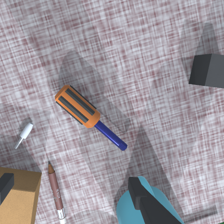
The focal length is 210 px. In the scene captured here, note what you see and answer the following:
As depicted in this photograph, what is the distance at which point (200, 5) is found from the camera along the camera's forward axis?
0.254m

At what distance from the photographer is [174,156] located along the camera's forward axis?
0.943 ft

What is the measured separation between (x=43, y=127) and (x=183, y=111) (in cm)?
17.6

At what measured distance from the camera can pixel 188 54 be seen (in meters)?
0.263

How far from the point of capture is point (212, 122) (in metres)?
0.286

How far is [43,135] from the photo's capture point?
25.5cm

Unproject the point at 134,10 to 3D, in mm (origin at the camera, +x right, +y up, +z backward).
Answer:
(25, 115, -243)

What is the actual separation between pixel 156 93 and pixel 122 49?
0.067 meters

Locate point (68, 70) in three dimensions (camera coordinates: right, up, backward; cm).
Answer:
(-5.1, 4.9, -24.5)

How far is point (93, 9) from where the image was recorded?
0.236 metres

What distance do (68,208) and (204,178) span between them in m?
0.188

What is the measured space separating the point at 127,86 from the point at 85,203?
0.163 metres

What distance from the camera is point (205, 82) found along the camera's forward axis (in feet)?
0.779

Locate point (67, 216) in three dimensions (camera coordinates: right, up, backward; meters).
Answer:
(-0.061, -0.142, -0.282)

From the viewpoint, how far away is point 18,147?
9.98 inches

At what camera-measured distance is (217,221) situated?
31.8cm
